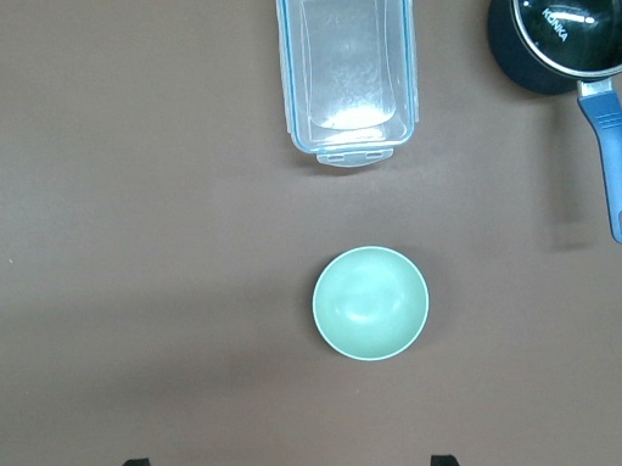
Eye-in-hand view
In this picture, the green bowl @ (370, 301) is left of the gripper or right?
Going by the photo, right.
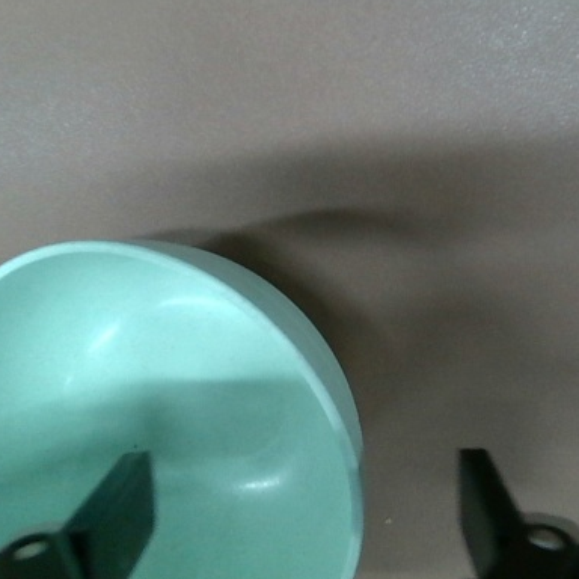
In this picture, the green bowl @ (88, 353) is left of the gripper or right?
Going by the photo, left.
